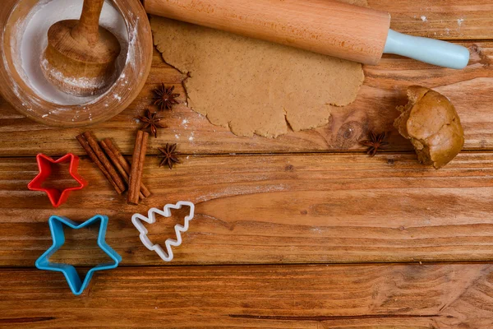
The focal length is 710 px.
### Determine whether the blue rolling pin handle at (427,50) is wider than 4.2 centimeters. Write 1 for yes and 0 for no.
0

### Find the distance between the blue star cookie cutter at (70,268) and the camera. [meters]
0.747 meters

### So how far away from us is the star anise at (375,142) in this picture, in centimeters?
75.6 centimeters

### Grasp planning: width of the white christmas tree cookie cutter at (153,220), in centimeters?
6.6 centimeters

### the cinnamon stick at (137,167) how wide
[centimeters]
1.2 centimeters

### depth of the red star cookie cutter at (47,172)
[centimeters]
75.3 centimeters

